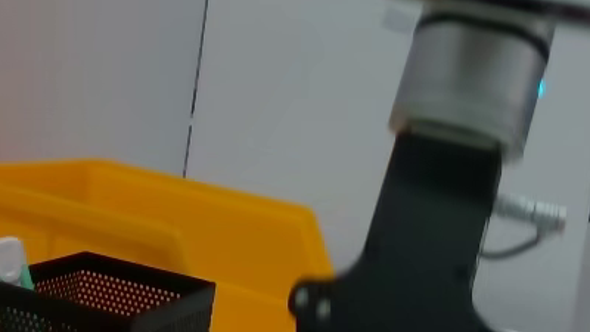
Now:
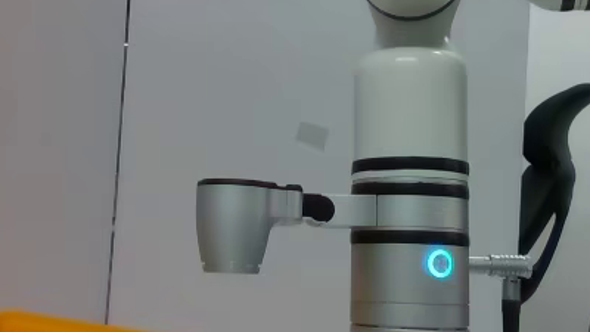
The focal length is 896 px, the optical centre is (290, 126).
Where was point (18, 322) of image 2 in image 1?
[104, 169]
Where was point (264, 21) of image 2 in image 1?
out of view
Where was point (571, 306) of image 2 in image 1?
out of view
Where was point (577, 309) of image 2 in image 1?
out of view
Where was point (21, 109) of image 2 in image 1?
out of view
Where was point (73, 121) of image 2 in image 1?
out of view
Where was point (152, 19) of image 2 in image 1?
out of view
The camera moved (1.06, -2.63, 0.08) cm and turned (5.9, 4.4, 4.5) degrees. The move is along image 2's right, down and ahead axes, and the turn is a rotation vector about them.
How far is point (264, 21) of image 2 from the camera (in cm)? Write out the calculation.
In image 1: out of view, so can't triangulate
Depth ~ 88.5 cm
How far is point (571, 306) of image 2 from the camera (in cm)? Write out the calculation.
In image 1: out of view, so can't triangulate
Depth ~ 243.2 cm
